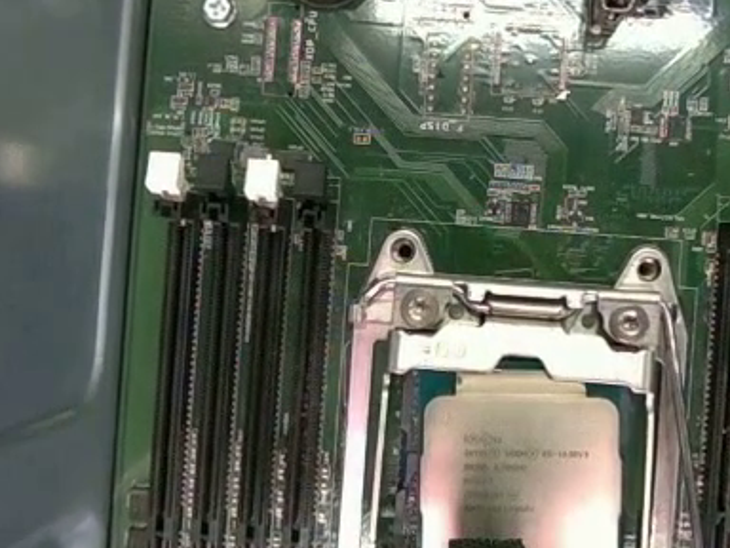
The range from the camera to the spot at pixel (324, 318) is 17cm.
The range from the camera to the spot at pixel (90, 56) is 16cm.
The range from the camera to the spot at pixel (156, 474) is 18cm.
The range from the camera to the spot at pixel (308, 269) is 17cm.
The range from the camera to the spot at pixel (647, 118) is 17cm.
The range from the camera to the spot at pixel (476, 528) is 16cm.
